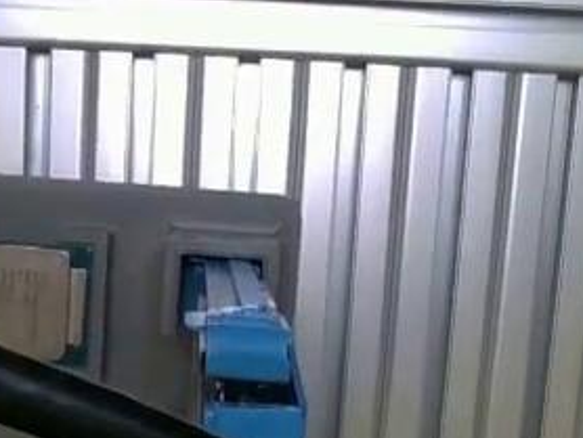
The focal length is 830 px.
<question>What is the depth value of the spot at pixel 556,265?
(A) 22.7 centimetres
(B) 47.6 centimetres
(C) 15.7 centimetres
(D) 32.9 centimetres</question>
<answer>(D)</answer>
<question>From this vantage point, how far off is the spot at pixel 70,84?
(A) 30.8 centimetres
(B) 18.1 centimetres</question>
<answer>(A)</answer>
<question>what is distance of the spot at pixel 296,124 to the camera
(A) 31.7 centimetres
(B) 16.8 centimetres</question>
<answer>(A)</answer>
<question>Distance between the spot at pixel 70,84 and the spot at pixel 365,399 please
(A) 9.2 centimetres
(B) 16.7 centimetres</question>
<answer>(B)</answer>
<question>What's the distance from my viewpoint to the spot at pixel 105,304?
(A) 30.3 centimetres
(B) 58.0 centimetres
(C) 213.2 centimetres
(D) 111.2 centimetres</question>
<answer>(A)</answer>
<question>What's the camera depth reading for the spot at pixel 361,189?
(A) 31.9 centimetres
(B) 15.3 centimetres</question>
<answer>(A)</answer>
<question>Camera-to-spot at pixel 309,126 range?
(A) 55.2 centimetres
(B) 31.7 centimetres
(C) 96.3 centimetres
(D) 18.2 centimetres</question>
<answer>(B)</answer>
